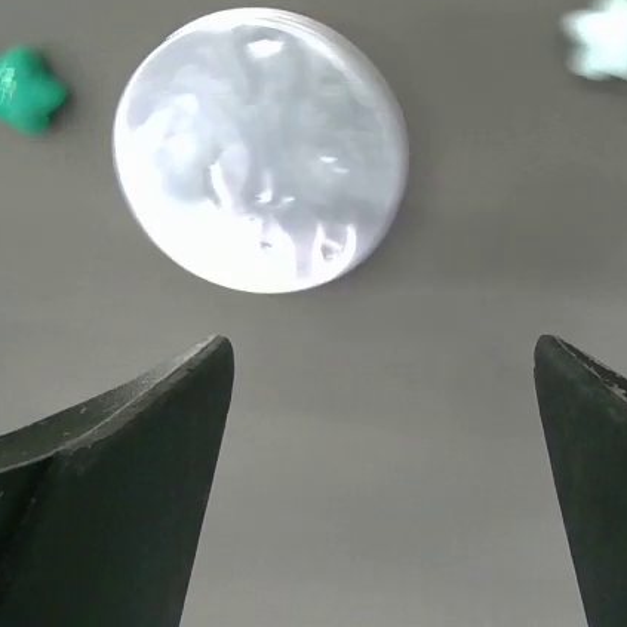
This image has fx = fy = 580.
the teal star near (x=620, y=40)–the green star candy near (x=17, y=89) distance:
16.6 cm
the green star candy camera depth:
15.8 cm
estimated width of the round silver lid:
8.3 cm
